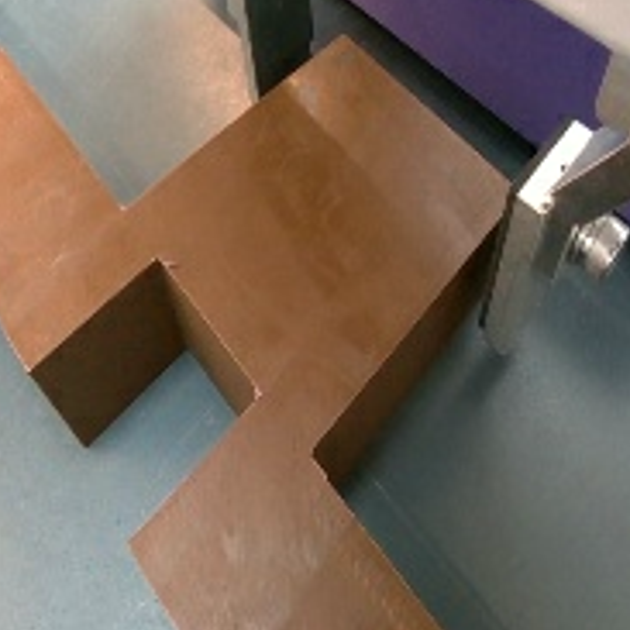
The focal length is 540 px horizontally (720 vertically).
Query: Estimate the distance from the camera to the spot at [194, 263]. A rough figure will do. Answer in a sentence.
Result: The depth of the spot at [194, 263] is 117 millimeters.
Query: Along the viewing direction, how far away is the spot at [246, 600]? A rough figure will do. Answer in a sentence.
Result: In this image, the depth of the spot at [246, 600] is roughly 89 millimeters.
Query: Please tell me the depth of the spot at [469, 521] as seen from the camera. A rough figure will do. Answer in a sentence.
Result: The depth of the spot at [469, 521] is 124 millimeters.
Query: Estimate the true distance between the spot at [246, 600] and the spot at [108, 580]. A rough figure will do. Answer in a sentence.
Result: Taking depth into account, the spot at [246, 600] and the spot at [108, 580] are 47 millimeters apart.
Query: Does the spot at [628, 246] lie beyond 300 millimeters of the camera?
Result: No
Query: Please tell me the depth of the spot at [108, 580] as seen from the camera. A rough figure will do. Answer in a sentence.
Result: The camera is separated from the spot at [108, 580] by 121 millimeters.
